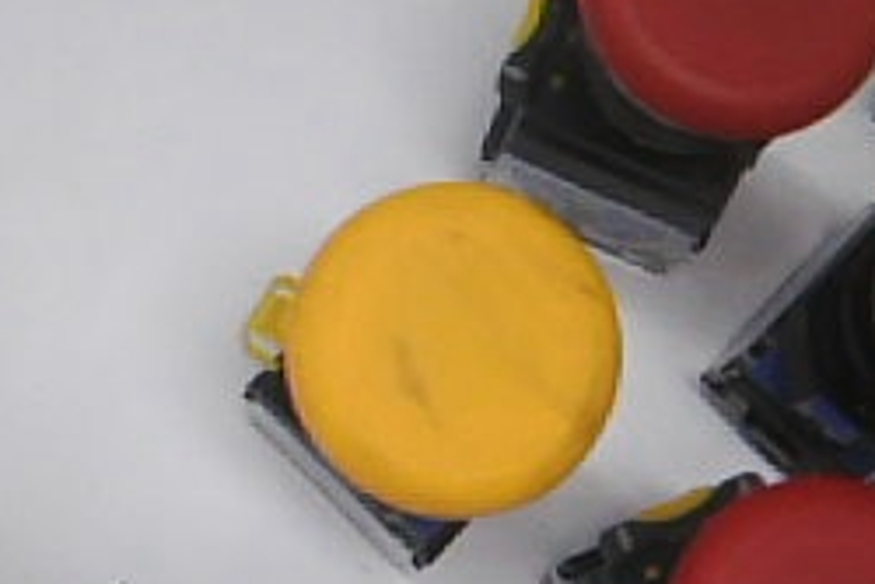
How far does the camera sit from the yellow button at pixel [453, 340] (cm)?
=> Around 19.6cm
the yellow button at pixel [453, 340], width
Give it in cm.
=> Around 3.8cm
